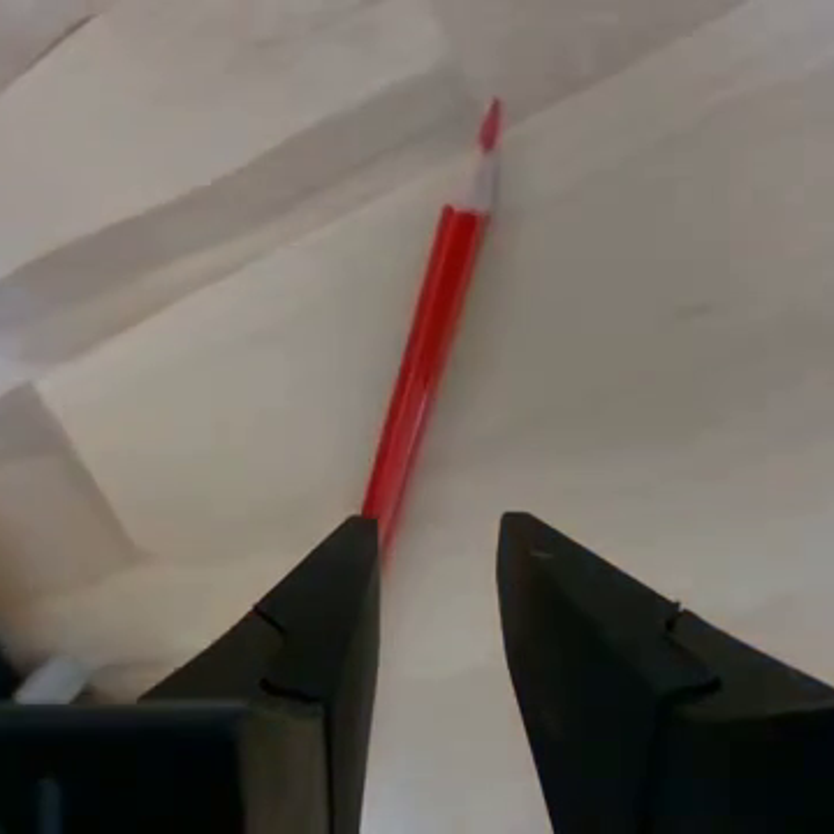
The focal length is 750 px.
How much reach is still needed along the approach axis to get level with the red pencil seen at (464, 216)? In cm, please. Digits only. 2.7
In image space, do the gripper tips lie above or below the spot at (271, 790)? above
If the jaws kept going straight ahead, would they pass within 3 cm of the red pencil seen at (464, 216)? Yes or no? no
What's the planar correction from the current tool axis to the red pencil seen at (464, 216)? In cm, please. right: 0.5 / up: 4.6
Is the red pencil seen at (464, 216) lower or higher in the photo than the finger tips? higher
